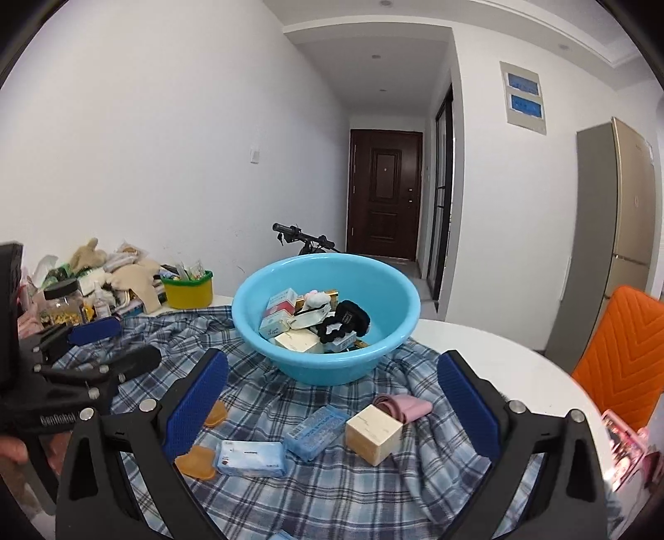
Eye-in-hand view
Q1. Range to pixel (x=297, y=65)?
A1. Approx. 161 cm.

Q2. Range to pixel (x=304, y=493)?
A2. Approx. 20 cm.

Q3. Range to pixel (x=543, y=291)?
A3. Approx. 135 cm.

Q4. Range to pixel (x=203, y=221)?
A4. Approx. 107 cm.

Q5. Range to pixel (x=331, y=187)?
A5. Approx. 312 cm.

